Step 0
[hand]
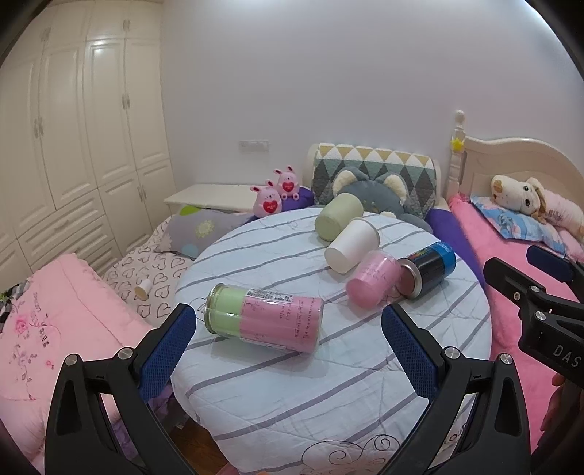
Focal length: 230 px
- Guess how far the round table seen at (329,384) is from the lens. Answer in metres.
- It's about 0.212 m away.
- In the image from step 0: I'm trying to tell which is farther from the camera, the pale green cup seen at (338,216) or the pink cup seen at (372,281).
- The more distant is the pale green cup.
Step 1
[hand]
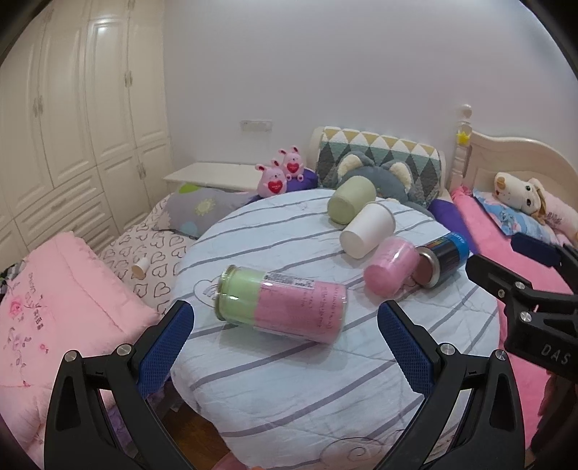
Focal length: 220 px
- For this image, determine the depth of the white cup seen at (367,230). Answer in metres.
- Approximately 0.336 m.
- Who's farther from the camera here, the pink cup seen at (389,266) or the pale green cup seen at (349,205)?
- The more distant is the pale green cup.
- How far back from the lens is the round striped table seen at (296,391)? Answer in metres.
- It's 0.184 m away.
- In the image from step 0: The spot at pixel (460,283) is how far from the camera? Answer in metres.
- I'd say 0.319 m.
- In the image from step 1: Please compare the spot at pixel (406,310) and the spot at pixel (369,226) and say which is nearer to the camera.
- Closer: the spot at pixel (406,310)
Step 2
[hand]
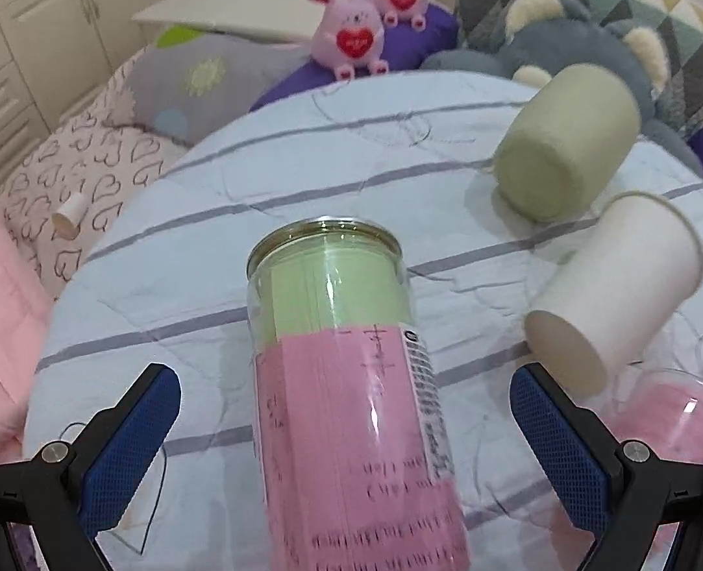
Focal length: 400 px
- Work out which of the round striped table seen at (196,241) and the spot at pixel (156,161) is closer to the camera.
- It's the round striped table seen at (196,241).
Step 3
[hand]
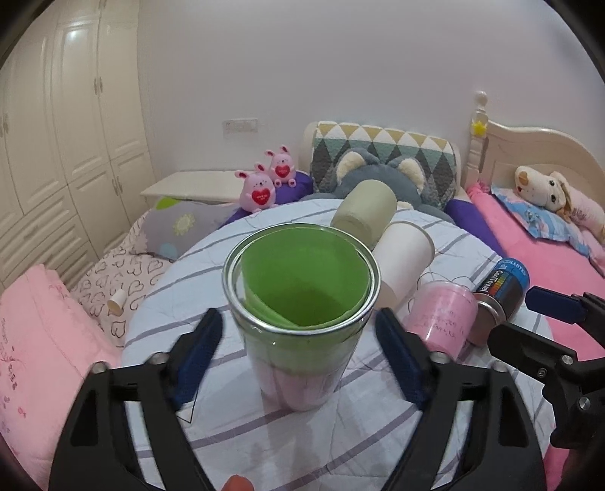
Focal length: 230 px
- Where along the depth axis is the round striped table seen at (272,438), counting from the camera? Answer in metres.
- The round striped table seen at (272,438) sits about 0.134 m away.
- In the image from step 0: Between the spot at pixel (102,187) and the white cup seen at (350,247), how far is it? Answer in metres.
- 1.834 m or so.
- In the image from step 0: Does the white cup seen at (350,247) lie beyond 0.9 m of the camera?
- no
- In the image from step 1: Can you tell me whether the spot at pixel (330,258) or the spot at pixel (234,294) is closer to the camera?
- Looks like the spot at pixel (234,294).
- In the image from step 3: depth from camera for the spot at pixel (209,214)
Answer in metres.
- The camera is 0.999 m from the spot at pixel (209,214).
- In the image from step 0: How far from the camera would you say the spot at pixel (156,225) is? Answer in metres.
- 1.885 m.
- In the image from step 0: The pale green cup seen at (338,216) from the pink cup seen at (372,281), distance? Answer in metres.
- Around 0.195 m.
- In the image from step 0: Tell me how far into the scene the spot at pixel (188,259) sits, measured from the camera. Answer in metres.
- Close to 1.173 m.
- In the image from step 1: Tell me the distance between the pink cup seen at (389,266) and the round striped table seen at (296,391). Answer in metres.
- I'd say 0.188 m.
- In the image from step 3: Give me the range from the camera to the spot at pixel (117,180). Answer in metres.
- 1.346 m.
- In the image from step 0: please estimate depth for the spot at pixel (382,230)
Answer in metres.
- Approximately 0.501 m.
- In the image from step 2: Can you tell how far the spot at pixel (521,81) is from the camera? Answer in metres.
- It's roughly 0.644 m from the lens.
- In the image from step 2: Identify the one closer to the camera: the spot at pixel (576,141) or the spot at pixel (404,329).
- The spot at pixel (404,329), it seems.
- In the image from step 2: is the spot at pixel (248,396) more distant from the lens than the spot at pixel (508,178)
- no
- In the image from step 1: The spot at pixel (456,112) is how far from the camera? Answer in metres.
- It's 0.813 m away.
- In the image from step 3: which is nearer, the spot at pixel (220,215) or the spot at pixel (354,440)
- Should be the spot at pixel (354,440).
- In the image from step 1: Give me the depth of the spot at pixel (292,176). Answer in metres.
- Roughly 1.022 m from the viewpoint.
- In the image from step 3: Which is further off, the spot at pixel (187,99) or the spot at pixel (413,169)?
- Looks like the spot at pixel (187,99).
